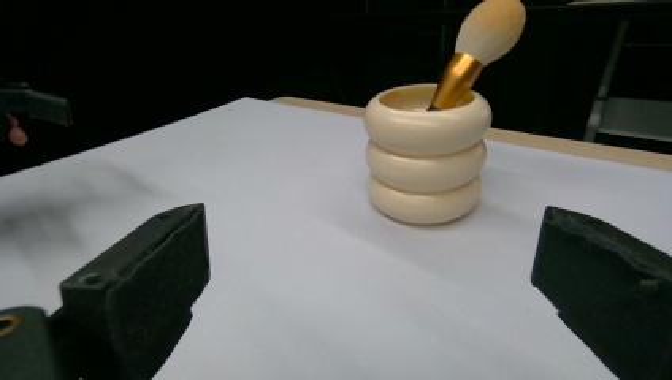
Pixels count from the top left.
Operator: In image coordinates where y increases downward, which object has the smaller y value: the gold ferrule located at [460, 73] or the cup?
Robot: The gold ferrule.
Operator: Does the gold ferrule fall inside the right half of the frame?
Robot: Yes.
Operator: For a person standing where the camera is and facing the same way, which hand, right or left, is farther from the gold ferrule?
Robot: Left.
